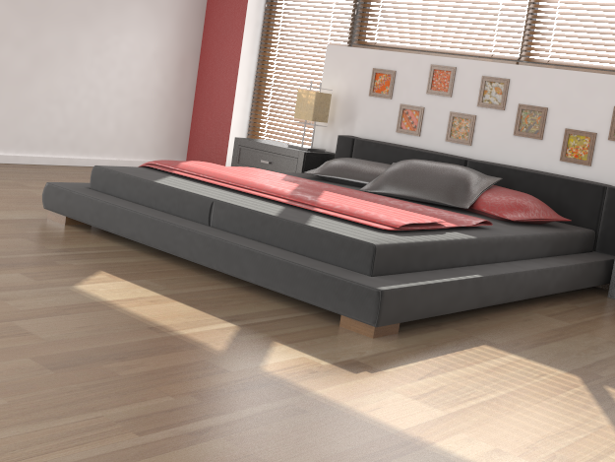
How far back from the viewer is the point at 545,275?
13.5 ft

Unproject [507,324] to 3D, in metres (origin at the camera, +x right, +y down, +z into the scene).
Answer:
(0.85, 0.40, 3.69)

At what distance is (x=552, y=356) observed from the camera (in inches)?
130

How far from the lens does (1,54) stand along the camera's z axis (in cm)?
617

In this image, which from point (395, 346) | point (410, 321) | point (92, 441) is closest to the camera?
point (92, 441)

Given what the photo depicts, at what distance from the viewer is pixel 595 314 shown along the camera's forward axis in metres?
4.15

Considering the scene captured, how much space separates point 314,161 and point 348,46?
0.90 metres

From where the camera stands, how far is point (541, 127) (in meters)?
5.31

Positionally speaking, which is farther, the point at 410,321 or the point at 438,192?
the point at 438,192

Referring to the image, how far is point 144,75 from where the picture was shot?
7.11m

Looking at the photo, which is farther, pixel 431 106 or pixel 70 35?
pixel 70 35

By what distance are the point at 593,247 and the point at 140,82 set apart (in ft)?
12.9

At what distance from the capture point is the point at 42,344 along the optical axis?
2.62 m

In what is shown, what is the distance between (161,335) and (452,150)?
10.9 ft

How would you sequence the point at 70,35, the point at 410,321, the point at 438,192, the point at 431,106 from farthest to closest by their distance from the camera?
the point at 70,35 > the point at 431,106 > the point at 438,192 > the point at 410,321

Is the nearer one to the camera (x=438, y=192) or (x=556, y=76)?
(x=438, y=192)

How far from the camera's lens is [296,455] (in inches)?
82.4

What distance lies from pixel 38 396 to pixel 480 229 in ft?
8.35

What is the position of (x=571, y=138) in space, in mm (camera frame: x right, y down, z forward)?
(1590, -557, 5190)

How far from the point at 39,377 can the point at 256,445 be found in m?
0.64

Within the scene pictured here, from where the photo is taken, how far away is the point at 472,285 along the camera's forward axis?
3605mm

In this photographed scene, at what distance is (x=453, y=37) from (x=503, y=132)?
3.04 feet

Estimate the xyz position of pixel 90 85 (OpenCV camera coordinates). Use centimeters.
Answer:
(-168, -113, 676)
